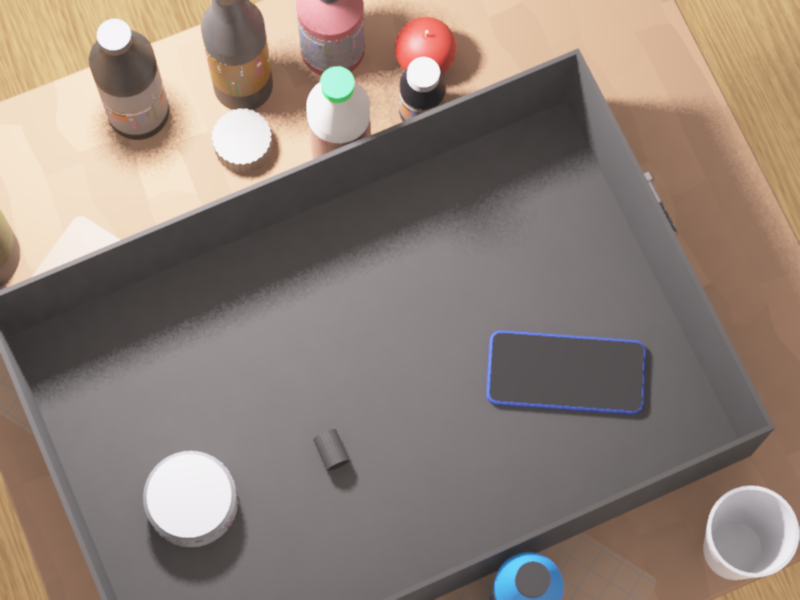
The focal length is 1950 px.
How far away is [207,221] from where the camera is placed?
1.81m

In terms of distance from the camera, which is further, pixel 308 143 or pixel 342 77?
pixel 308 143

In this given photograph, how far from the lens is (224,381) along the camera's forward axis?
1856 mm

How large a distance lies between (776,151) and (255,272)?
116.8 cm

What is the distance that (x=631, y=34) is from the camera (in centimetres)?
196.6

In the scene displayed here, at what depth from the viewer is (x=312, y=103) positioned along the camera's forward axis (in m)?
1.79

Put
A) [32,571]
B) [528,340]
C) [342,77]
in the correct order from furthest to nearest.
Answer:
[32,571]
[528,340]
[342,77]

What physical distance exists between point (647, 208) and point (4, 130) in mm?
638

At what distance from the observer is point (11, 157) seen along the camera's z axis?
75.71 inches

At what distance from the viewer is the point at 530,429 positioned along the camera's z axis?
1845 millimetres

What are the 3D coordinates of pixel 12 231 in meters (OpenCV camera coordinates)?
(-0.371, -0.066, 1.866)

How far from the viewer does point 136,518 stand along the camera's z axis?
181.8cm

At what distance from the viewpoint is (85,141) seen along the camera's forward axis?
1.93 meters

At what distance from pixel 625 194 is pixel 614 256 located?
0.213 feet

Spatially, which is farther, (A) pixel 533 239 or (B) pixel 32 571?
(B) pixel 32 571

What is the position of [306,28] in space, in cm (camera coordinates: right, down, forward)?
(-8.9, -25.9, 185.8)

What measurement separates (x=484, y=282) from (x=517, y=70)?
226 mm
